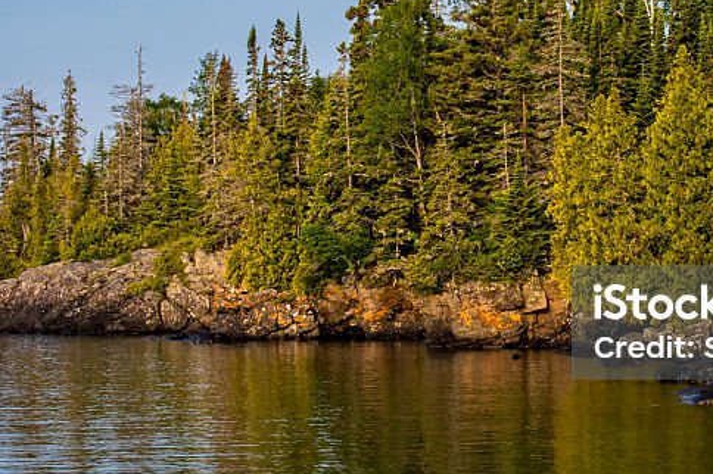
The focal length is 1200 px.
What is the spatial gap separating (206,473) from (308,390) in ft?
76.9

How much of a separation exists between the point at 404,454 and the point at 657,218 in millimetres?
34419

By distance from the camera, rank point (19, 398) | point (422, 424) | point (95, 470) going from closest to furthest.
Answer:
point (95, 470) → point (422, 424) → point (19, 398)

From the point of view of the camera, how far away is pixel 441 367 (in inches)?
3131

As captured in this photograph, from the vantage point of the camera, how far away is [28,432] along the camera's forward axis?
55922 mm

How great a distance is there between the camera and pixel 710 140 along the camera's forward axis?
7399 cm

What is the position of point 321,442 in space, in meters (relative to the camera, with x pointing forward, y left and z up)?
(50.68, 1.40, -8.52)

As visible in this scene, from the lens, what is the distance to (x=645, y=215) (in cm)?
7696

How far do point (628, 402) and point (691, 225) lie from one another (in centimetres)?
1717

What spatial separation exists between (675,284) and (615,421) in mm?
23425

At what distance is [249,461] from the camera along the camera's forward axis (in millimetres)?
46917

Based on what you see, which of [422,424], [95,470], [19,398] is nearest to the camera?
[95,470]

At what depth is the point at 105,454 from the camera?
49141 mm

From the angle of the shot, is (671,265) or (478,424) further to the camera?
(671,265)

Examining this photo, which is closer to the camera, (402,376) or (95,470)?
(95,470)

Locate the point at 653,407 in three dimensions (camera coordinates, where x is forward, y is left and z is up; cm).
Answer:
(5817, -1446, -827)

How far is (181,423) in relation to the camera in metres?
57.1

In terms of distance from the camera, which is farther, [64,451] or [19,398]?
[19,398]

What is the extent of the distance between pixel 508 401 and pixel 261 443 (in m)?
16.3

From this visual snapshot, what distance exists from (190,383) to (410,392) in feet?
48.3

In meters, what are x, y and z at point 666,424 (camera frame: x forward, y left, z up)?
(52.28, -13.57, -8.20)

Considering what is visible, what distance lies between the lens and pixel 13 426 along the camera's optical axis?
5797cm

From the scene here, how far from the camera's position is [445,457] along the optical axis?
46.1 meters
